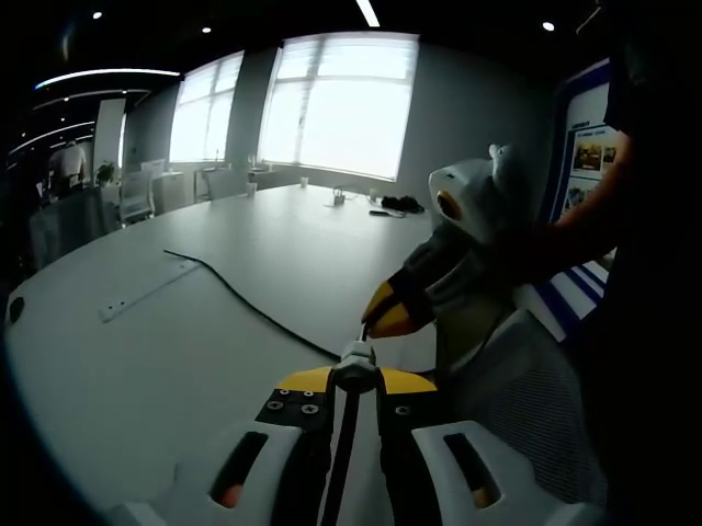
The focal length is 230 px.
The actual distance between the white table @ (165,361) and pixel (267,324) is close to 0.19 meters.
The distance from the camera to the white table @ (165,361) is 0.24 meters.
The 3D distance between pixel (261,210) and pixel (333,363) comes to 0.92 meters.
